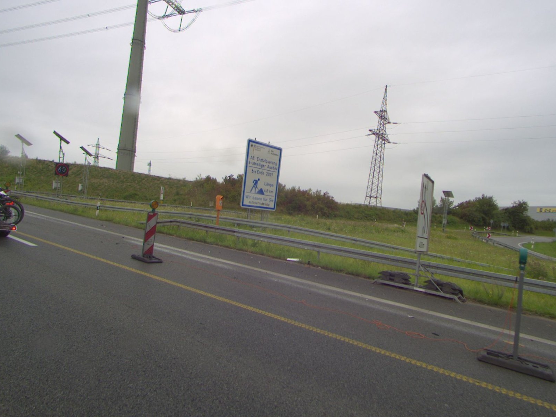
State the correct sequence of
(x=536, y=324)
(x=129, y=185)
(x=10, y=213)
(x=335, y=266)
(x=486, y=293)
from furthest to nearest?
1. (x=129, y=185)
2. (x=335, y=266)
3. (x=486, y=293)
4. (x=10, y=213)
5. (x=536, y=324)

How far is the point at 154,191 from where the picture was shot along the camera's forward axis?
6033 centimetres

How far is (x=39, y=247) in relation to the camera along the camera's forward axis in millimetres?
8587

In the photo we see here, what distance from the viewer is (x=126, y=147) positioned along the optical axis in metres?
77.8

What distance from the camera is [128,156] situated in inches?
3072

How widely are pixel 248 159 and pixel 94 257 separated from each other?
14.4 m

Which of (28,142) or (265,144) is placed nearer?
(265,144)

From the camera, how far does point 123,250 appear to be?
387 inches

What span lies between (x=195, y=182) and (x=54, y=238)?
54.6 metres

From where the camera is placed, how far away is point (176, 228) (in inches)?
688

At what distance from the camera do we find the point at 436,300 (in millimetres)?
8060

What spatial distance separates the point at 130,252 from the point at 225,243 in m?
5.93

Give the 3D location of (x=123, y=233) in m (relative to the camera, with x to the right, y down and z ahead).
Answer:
(-6.42, 1.01, 14.44)

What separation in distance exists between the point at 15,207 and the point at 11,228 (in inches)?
39.1

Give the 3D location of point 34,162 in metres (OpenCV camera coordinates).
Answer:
(-47.94, -8.58, 69.09)

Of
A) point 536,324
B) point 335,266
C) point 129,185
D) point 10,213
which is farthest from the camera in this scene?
point 129,185

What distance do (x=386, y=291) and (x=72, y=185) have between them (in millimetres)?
65116

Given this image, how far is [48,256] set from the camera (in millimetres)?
7657

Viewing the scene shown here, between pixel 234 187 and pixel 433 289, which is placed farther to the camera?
pixel 234 187

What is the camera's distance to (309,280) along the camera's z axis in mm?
8671

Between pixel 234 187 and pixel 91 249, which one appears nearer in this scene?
pixel 91 249

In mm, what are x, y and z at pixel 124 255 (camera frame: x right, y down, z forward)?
(-4011, 1202, 9056)

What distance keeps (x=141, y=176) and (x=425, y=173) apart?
62.8 metres
